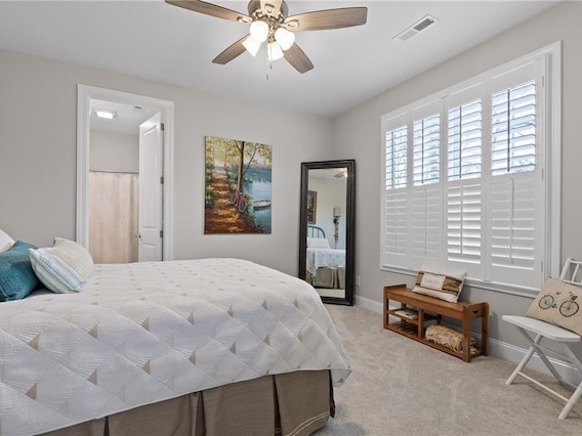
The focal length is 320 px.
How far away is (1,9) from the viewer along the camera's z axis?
7.76 ft

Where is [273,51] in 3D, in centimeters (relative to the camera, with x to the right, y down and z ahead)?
(-14, -125, 239)

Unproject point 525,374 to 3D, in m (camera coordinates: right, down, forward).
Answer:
(1.78, 1.19, 2.47)

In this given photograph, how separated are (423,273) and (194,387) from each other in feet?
8.49

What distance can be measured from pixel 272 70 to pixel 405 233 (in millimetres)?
2333

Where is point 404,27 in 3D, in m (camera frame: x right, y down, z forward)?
(0.92, -1.56, 2.61)

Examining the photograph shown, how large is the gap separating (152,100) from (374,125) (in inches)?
108

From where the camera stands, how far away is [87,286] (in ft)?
5.53

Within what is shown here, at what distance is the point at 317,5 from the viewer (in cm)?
237

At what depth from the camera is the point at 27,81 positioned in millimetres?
2980

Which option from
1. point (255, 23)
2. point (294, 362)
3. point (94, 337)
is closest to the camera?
point (94, 337)

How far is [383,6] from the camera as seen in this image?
2.37 metres

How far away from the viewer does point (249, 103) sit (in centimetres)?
424

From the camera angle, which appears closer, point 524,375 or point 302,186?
point 524,375

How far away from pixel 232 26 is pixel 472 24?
1965 millimetres

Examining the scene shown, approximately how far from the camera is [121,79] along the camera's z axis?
3413 mm

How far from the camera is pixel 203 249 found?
3.93 metres

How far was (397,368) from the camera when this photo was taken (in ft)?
8.17

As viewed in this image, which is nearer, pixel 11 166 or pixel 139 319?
pixel 139 319

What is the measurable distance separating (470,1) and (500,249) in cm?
194

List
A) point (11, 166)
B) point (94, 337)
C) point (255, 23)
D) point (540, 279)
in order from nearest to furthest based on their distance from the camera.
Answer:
point (94, 337) < point (255, 23) < point (540, 279) < point (11, 166)

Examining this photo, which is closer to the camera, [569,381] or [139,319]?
[139,319]

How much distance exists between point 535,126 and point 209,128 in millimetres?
3279
